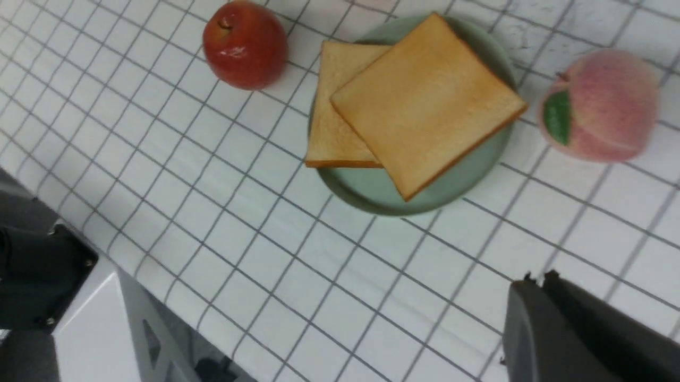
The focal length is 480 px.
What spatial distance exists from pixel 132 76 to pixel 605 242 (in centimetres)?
53.4

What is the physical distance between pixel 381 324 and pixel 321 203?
0.12m

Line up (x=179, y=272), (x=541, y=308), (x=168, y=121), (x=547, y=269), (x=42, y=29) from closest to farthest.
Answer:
(x=541, y=308), (x=547, y=269), (x=179, y=272), (x=168, y=121), (x=42, y=29)

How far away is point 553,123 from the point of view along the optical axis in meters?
0.34

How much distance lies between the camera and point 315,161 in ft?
1.39

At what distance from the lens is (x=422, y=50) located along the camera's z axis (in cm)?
40.5

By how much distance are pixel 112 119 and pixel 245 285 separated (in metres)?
0.28

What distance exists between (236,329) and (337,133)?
20.5cm

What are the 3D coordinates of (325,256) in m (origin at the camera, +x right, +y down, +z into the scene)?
(-0.023, 0.052, 0.439)

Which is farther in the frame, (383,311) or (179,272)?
(179,272)

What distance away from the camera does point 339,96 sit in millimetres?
415

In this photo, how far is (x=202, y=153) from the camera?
0.52 m

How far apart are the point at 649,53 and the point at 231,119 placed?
15.18 inches

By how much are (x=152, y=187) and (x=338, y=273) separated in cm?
24.2

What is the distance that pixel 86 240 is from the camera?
0.55 metres

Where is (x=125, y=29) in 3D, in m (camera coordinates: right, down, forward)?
(-0.281, -0.213, 0.604)

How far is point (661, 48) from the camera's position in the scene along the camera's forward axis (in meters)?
0.38

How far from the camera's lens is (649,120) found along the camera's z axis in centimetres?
33.0

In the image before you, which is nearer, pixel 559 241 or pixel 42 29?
pixel 559 241

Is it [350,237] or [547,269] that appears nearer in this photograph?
[547,269]

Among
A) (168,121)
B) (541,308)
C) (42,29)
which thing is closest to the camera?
(541,308)

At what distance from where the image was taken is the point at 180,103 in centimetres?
54.3

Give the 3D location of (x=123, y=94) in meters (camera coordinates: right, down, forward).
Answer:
(-0.271, -0.126, 0.578)
